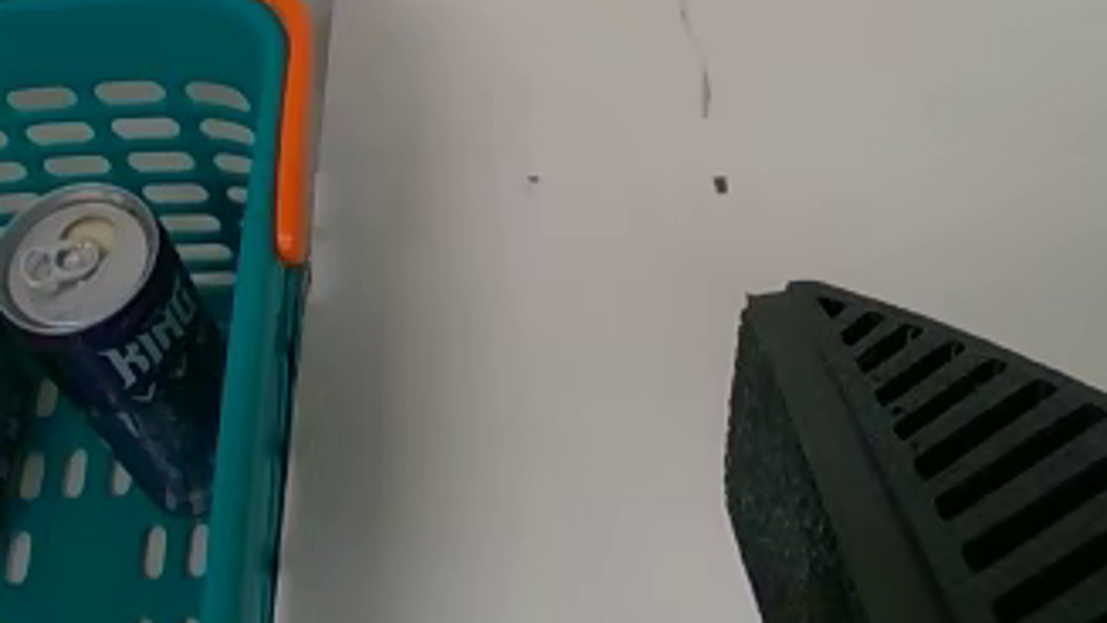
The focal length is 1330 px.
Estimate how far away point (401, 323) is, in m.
0.398
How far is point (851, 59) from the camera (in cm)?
42.7
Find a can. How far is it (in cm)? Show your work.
Location: (93, 292)
Opposite edges: (71, 396), (198, 295)
Apparent size = √((198 - 71)² + (396 - 295)²) = 162 px
Real size ≈ 5.1 cm
Depth = focal length · real size / apparent size = 1330 · 5.1 / 162 = 41.9 cm
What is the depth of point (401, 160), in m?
0.431
